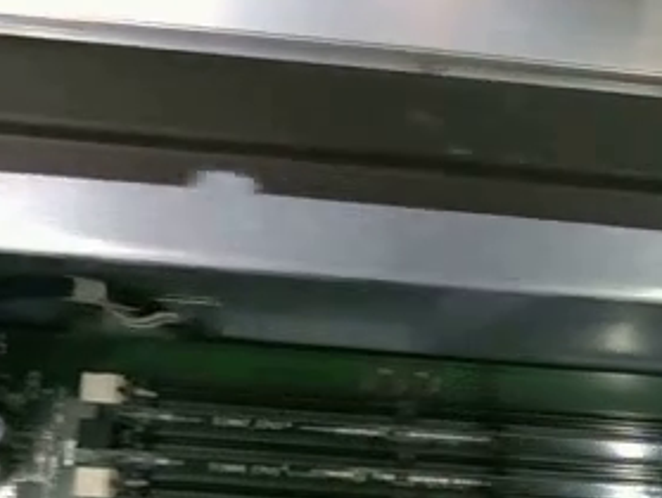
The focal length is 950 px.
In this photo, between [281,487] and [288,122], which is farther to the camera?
[281,487]

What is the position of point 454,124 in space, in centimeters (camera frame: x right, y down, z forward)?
(1.1, -1.1, 8.1)

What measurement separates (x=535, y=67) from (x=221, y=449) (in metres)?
0.142

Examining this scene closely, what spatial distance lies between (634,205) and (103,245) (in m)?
0.046

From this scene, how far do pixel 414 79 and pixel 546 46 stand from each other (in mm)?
206

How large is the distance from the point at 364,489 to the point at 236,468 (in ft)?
0.099

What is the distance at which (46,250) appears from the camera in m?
0.078

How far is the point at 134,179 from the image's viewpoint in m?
0.080

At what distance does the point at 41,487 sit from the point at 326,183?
0.161m

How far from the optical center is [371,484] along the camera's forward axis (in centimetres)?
22.0

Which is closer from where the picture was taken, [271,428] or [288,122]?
[288,122]

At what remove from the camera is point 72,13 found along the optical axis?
0.869ft

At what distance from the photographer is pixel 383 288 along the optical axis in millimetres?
82

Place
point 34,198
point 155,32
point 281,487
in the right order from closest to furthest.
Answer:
point 34,198 < point 281,487 < point 155,32

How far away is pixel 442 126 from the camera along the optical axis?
0.081m

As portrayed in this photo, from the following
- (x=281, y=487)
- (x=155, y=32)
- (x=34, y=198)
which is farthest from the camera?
(x=155, y=32)

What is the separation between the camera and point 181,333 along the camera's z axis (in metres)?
0.218

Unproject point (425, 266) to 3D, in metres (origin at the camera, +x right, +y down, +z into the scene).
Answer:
(0.008, 0.002, 0.080)

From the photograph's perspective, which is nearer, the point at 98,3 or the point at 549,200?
the point at 549,200

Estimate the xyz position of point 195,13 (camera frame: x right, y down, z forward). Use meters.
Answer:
(-0.039, -0.067, 0.268)

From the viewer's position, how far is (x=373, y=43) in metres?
0.271

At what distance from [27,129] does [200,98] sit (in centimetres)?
1.5

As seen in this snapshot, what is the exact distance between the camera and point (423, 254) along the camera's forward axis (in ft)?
0.264
